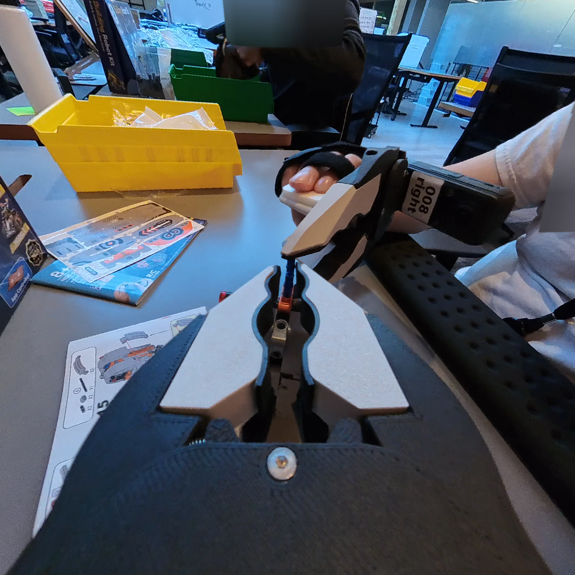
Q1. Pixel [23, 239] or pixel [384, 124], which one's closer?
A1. pixel [23, 239]

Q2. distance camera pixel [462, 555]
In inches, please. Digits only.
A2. 1.5

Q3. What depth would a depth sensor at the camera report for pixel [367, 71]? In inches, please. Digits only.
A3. 44.0

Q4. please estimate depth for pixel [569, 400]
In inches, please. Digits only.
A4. 8.8

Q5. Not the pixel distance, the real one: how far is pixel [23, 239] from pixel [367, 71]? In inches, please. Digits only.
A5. 55.0

